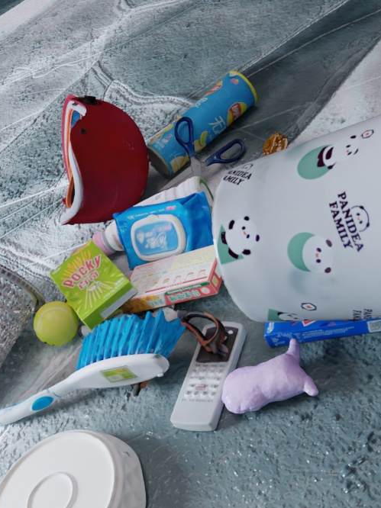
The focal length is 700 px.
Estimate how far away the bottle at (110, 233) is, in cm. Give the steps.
Opposite edges: (96, 244), (207, 186)
Real span across the line of sight ≈ 19.5 cm
Span in the image = √((207 - 96)² + (244 - 186)²) = 125 px
Depth = focal length · real span / span in the image = 700 · 19.5 / 125 = 109.2 cm
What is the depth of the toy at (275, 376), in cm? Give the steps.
Opposite edges: (221, 401), (301, 368)
Real span across the line of sight ≈ 9.8 cm
Span in the image = √((301 - 221)² + (401 - 368)²) = 87 px
Depth = focal length · real span / span in the image = 700 · 9.8 / 87 = 78.9 cm
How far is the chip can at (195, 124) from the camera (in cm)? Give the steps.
Opposite edges: (152, 165), (249, 80)
Real span across the line of sight ≈ 22.3 cm
Span in the image = √((249 - 152)² + (165 - 80)²) = 129 px
Depth = focal length · real span / span in the image = 700 · 22.3 / 129 = 121.0 cm
